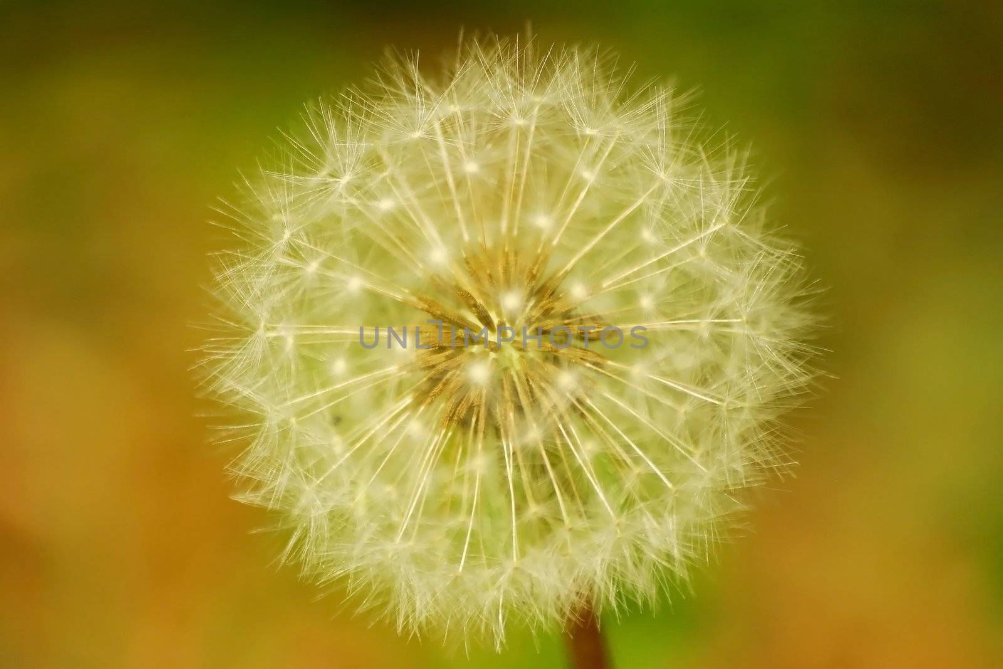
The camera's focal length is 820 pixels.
Prompt: Has the brown center of dandelion at 504,340 got more than 9 cm of space between it and the camera? Write 1 for yes and 0 for no.
Response: 0

Prompt: What's the as-the-crow-flies distance from the brown center of dandelion at 504,340 to the point at 795,530? I need it in centimeters. Digits only.
Response: 3.2

Prompt: Determine whether the point at 162,316 is located at a distance greater than 5 cm from the camera. Write 1 for yes and 0 for no.
Response: 1

Prompt: How far into the scene is the dandelion seed at 516,271, counting from the camera? I need it in centimeters. Digits only.
Response: 5.5

Prompt: distance from the dandelion seed at 516,271 to the point at 309,386? I need it in centimeters. Digits only.
Response: 1.8

